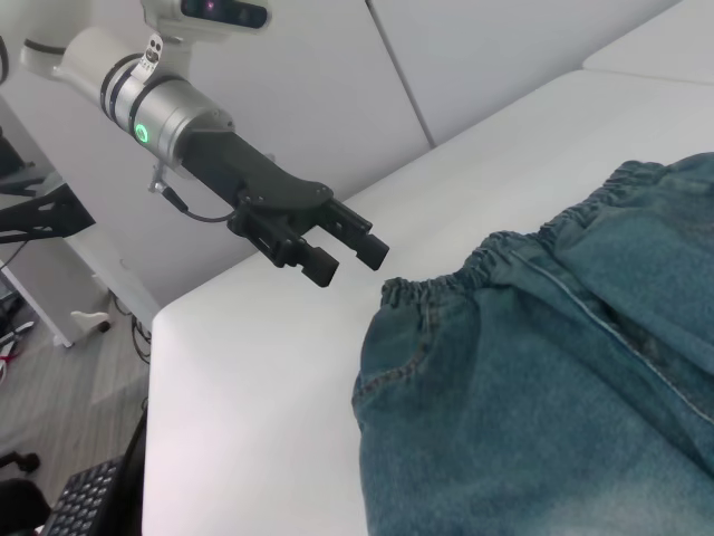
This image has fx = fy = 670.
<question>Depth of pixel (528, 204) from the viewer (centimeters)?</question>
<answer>59.3 cm</answer>
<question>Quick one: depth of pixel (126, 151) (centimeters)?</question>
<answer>76.1 cm</answer>
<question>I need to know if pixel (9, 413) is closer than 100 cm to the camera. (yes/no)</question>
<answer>no</answer>
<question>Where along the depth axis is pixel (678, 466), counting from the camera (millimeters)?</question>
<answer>289 mm</answer>
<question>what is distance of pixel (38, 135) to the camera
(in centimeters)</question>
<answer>73.5 cm</answer>
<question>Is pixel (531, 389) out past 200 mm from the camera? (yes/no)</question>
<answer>yes</answer>
